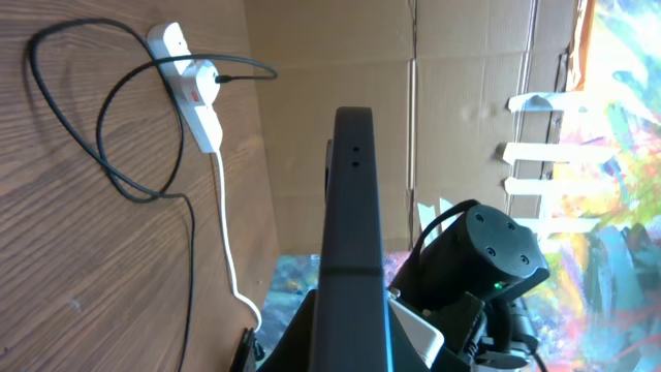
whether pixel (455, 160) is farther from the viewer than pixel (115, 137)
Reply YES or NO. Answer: YES
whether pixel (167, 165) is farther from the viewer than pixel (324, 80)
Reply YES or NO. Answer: NO
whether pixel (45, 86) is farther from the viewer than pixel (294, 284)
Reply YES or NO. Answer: NO
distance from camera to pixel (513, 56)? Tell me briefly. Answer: I'd estimate 91.4 centimeters.
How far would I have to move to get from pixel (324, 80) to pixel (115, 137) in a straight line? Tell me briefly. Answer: Roughly 66.9 centimeters in a straight line.
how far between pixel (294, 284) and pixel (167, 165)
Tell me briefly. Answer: Close to 81.3 centimeters.
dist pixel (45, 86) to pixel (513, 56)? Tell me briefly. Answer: ~101.3 centimeters
